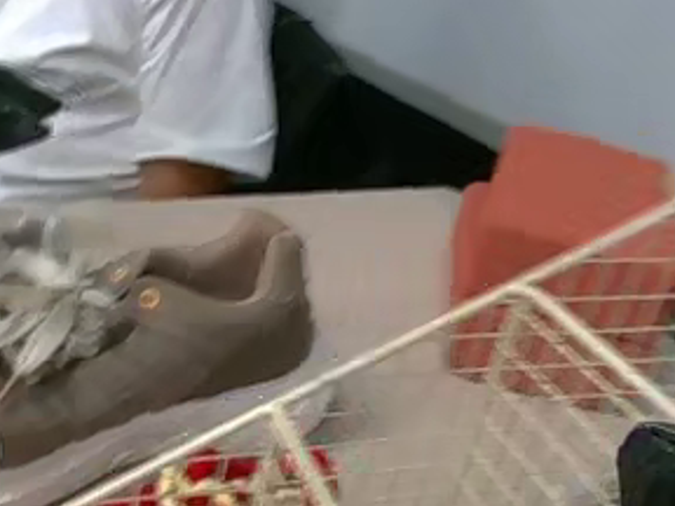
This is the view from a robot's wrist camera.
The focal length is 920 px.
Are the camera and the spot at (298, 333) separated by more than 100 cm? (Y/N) N
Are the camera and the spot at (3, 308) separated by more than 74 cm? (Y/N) N
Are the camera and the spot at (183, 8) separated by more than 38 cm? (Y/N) Y
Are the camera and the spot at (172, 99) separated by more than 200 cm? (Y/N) N
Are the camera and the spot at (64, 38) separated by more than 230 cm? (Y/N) N
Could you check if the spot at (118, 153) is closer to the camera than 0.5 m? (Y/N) N
